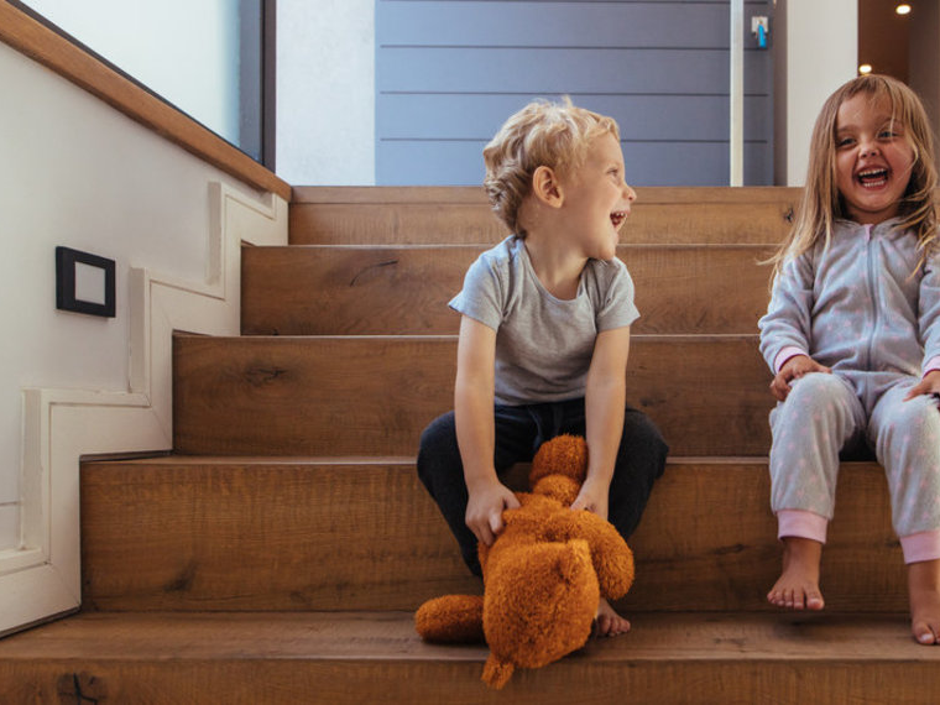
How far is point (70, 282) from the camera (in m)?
1.153
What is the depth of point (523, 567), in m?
0.892
